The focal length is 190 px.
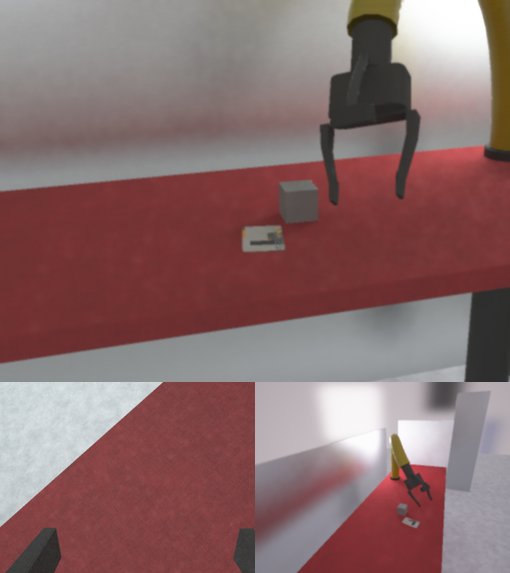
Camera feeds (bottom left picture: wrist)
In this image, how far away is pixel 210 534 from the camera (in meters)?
0.136

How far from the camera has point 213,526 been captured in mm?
137

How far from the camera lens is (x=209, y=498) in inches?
5.62

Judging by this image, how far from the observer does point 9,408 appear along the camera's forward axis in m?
1.191

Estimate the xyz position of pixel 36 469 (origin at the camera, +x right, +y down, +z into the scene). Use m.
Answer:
(-0.478, -0.040, 1.004)

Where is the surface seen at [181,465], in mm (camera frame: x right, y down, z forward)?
(45, -10, 155)

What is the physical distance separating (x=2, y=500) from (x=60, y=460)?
375 millimetres

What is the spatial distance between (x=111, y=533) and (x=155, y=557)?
0.127 feet

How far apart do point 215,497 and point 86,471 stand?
0.112 m

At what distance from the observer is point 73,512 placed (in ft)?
0.553

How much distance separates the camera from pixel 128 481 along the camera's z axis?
0.163 meters

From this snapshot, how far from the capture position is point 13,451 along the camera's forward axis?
3.551 feet

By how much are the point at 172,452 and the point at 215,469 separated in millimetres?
37

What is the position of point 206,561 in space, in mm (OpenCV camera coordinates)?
(55, 58, 132)

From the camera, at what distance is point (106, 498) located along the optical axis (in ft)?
0.538

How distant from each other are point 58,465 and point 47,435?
204 millimetres

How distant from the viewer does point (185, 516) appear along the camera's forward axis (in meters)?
0.144
